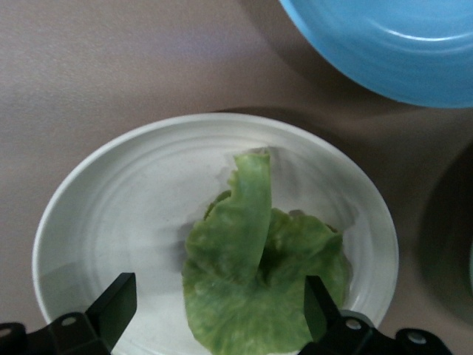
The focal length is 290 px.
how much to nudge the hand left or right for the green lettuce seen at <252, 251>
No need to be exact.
About 0.02 m to the right.
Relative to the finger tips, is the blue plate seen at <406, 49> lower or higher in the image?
In the image, the blue plate seen at <406, 49> appears higher than the finger tips.
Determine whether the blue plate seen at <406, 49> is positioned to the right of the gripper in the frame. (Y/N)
Y
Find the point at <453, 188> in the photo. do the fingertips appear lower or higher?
In the photo, the fingertips appear lower than the point at <453, 188>.
